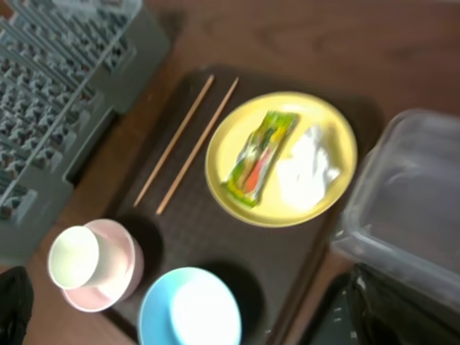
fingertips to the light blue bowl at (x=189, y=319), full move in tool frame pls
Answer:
Right: 0.6 cm / down: 25.2 cm / forward: 21.1 cm.
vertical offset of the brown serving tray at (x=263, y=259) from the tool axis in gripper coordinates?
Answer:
Down: 18.2 cm.
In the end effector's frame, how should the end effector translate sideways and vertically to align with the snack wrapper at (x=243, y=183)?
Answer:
Right: 7.7 cm / down: 11.2 cm.
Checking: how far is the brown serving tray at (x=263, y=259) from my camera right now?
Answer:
38.7 cm.
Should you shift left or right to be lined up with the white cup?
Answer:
Left.
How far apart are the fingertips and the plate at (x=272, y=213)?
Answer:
32.5 cm.
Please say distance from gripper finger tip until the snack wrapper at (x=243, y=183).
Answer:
33.5 cm.
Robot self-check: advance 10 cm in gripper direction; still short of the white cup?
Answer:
Yes.
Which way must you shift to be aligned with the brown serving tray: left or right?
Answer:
Right.
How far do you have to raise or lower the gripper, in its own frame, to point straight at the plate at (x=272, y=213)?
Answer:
Down: 13.7 cm.
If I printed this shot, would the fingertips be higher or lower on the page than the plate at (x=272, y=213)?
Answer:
Lower.
